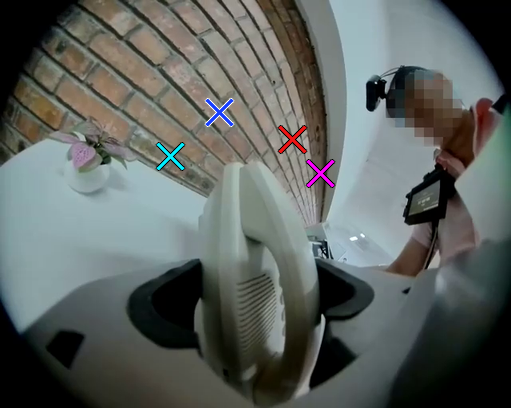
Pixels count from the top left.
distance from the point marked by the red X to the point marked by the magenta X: 0.564 m
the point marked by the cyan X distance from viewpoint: 0.257 m
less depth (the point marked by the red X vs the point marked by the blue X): The point marked by the blue X
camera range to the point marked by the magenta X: 0.909 m
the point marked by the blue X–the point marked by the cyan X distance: 0.171 m
